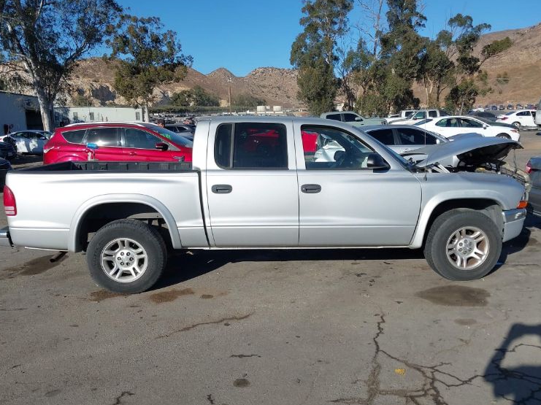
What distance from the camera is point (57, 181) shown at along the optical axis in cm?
512

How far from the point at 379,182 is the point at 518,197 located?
169 centimetres

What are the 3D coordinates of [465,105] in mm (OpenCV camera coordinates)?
(18882, -9404, 47098)

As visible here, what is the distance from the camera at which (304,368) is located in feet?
12.4

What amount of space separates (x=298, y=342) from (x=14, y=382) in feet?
7.40

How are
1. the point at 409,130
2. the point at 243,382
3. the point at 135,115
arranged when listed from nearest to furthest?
1. the point at 243,382
2. the point at 409,130
3. the point at 135,115

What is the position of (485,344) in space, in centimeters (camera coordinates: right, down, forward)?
(183, 121, 413)

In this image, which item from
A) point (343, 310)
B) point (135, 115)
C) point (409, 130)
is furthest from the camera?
point (135, 115)

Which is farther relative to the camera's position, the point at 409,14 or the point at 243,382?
the point at 409,14

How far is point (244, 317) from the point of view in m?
4.74

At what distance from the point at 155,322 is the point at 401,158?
3.30m

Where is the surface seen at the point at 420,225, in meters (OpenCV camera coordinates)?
(1.66, 0.26, 5.38)

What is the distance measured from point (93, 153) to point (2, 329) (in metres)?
7.41

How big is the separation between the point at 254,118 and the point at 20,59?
86.5 ft

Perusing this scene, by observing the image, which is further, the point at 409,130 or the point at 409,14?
the point at 409,14

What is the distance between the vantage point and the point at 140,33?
32653mm

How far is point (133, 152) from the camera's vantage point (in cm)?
1162

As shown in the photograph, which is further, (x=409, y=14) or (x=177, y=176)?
(x=409, y=14)

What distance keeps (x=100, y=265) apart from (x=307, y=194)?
2358mm

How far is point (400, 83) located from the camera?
43.1 meters

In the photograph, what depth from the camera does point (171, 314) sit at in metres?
4.86

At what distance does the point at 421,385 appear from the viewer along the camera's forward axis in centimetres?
354

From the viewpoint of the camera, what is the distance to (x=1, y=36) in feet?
83.8
